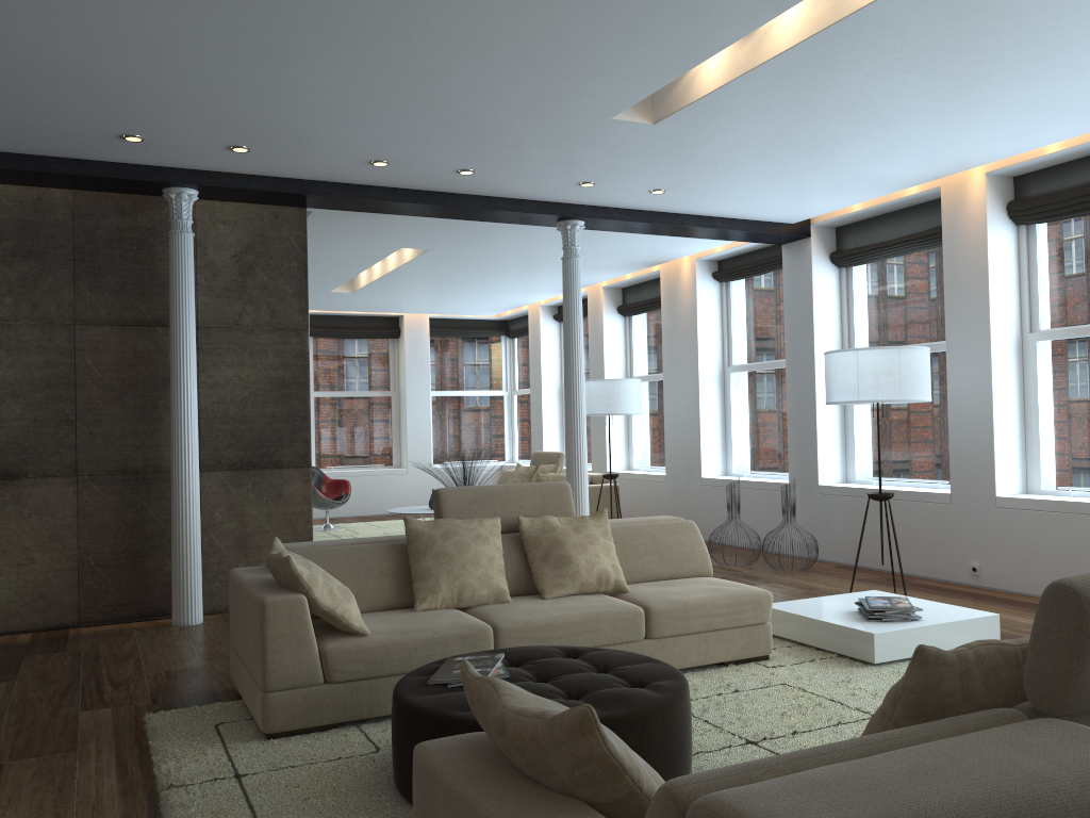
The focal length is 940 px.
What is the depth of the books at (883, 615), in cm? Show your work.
Edge pixels: (857, 612), (917, 617)
True size ≈ 32.3 cm
Size in pixels = √((917 − 857)² + (617 − 612)²) = 60 px
Distance = focal length × true size ÷ size in pixels = 940 × 32.3 ÷ 60 = 506.0 cm
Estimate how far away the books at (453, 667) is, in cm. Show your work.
Edge pixels: (426, 682), (505, 668)
True size ≈ 29.3 cm
Size in pixels = √((505 − 426)² + (682 − 668)²) = 80 px
Distance = focal length × true size ÷ size in pixels = 940 × 29.3 ÷ 80 = 344.3 cm
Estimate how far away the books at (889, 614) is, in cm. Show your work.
Edge pixels: (859, 613), (922, 618)
True size ≈ 33.9 cm
Size in pixels = √((922 − 859)² + (618 − 613)²) = 63 px
Distance = focal length × true size ÷ size in pixels = 940 × 33.9 ÷ 63 = 505.8 cm
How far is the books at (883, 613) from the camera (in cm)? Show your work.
Edge pixels: (857, 609), (916, 614)
True size ≈ 31.7 cm
Size in pixels = √((916 − 857)² + (614 − 609)²) = 59 px
Distance = focal length × true size ÷ size in pixels = 940 × 31.7 ÷ 59 = 505.1 cm
